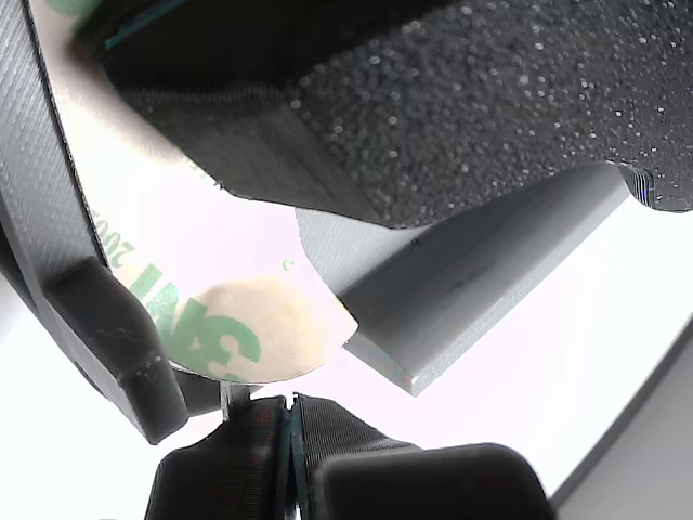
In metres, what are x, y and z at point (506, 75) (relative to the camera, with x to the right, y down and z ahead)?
(0.013, -0.017, 0.061)

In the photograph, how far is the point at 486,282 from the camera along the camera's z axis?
0.136m

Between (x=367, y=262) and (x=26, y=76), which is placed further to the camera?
(x=367, y=262)

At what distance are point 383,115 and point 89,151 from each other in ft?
0.125

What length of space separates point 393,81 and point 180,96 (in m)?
0.020

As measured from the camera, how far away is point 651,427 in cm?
72.4

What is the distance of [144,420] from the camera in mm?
79

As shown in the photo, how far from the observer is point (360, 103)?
0.060 meters

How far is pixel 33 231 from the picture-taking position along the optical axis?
3.19 inches

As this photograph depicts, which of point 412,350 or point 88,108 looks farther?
point 412,350

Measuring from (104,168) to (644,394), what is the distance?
2.440 feet

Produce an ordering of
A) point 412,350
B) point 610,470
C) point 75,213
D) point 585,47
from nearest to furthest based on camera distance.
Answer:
1. point 585,47
2. point 75,213
3. point 412,350
4. point 610,470

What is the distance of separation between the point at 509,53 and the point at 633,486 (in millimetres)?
722

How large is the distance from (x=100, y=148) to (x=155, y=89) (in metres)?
0.020

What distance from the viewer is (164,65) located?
0.064 m

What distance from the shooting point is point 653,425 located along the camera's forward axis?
725mm

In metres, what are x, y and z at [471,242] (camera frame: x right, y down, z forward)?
(0.022, -0.007, 0.143)

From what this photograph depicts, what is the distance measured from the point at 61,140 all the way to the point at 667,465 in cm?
74.5

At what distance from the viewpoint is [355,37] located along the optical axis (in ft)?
0.176

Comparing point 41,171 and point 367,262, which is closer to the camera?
point 41,171

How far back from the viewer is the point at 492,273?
0.138 metres

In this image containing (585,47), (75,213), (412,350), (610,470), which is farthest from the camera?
(610,470)

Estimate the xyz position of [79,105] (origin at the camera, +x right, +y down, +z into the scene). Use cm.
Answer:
(-3.1, -1.9, 7.7)
